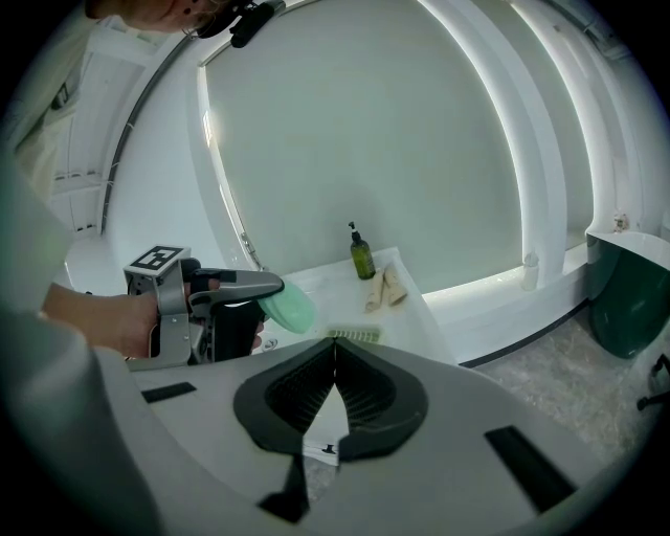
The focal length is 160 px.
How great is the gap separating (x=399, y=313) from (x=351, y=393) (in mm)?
237

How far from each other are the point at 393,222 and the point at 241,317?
69.9 cm

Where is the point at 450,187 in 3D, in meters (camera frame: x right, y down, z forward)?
(0.522, -0.350, 0.585)

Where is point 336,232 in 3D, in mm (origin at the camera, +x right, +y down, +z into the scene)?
(5, -157, 766)

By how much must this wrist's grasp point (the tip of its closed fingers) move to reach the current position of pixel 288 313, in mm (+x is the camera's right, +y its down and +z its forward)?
(-51, 7, 81)

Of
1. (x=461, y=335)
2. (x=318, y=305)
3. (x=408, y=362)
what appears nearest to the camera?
(x=408, y=362)

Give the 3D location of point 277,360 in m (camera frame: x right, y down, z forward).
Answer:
(-0.030, 0.051, 0.074)

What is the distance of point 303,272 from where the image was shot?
0.636 metres

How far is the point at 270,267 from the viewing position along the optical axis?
3.010 feet

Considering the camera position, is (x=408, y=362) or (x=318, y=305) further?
(x=318, y=305)

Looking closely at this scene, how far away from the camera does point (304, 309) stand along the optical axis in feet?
0.660

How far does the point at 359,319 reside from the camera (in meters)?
0.319

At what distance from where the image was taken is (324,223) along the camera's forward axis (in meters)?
0.761

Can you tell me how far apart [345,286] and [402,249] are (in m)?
0.399

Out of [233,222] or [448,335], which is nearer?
[448,335]

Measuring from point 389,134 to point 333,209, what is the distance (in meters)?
0.431

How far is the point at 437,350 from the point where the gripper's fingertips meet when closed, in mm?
170

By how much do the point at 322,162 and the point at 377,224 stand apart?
0.384m

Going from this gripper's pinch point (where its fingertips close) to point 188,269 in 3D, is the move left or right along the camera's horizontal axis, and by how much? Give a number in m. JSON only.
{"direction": "left", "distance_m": 0.154}

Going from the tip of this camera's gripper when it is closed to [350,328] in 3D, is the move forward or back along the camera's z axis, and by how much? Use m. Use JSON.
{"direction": "forward", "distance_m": 0.177}

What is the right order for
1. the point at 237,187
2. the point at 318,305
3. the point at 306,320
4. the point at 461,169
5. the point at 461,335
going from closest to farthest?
the point at 306,320, the point at 318,305, the point at 461,169, the point at 461,335, the point at 237,187

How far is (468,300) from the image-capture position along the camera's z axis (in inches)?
25.53

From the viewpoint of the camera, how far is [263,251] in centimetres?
88.9

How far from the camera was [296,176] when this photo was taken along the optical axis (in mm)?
700

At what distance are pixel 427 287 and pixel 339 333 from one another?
69.2 cm

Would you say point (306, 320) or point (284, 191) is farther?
point (284, 191)

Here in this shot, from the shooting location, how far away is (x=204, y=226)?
662mm
